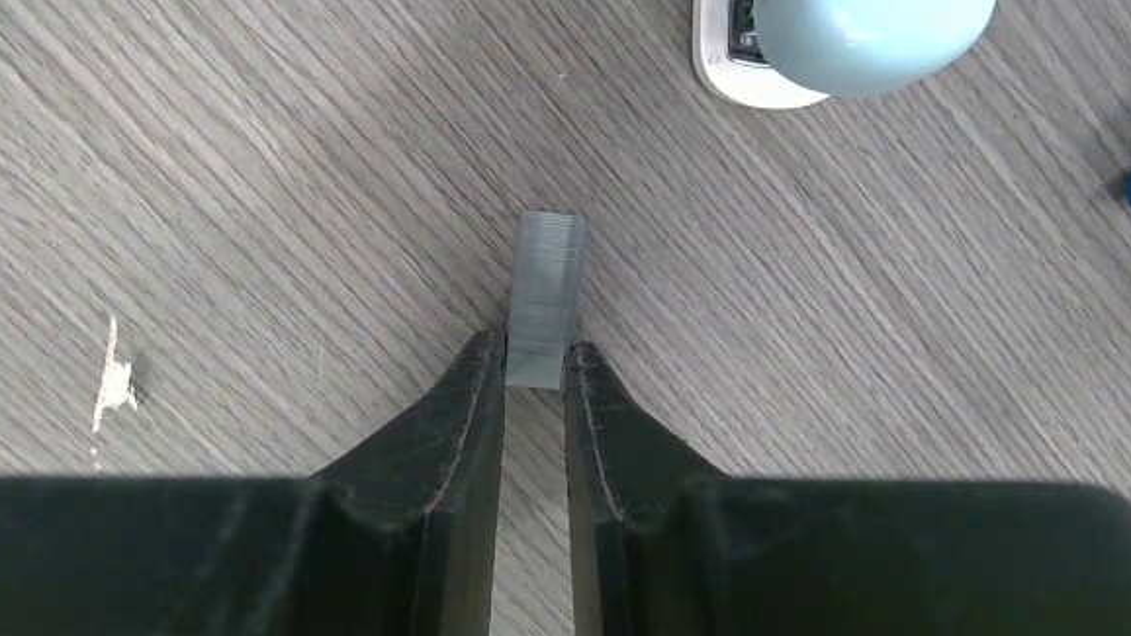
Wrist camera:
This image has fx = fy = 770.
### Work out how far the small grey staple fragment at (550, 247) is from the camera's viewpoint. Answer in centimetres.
14.7 cm.

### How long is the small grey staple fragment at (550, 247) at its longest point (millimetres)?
34 mm.

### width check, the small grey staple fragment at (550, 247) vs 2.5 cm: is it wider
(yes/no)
No.

